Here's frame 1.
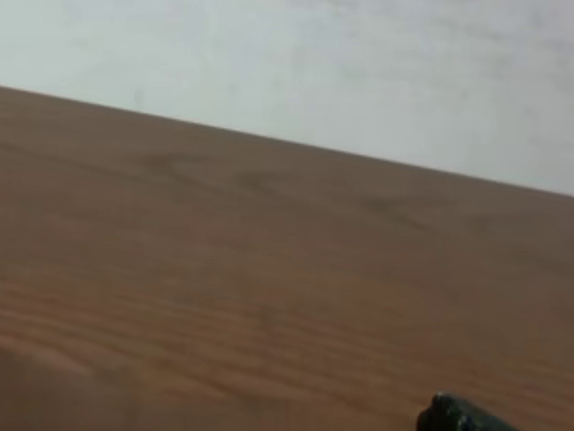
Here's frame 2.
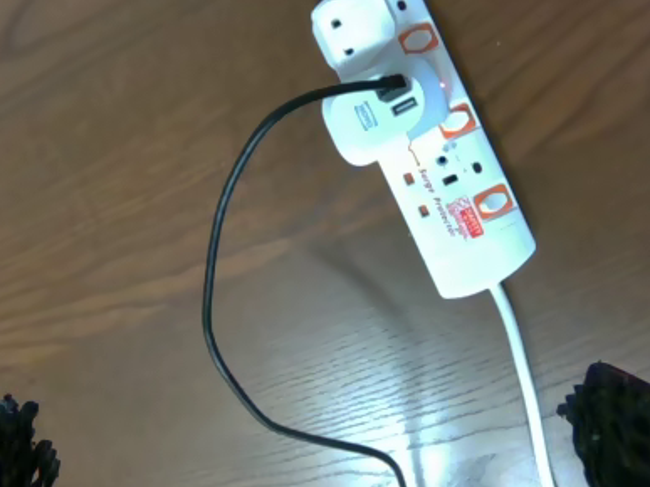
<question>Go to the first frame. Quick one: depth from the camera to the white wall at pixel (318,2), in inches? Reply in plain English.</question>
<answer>The white wall at pixel (318,2) sits 22.3 inches from the camera.</answer>
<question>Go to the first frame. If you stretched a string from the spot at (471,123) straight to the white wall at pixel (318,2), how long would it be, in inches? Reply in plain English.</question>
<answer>The Euclidean distance from the spot at (471,123) to the white wall at pixel (318,2) measures 7.8 inches.</answer>
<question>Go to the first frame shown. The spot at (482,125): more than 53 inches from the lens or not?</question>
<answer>Nope</answer>
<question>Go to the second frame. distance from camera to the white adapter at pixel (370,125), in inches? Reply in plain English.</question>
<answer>The image puts the white adapter at pixel (370,125) at a depth of 12.3 inches.</answer>
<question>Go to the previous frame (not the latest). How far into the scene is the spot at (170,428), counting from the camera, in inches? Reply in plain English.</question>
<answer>The distance from the camera to the spot at (170,428) is 11.5 inches.</answer>
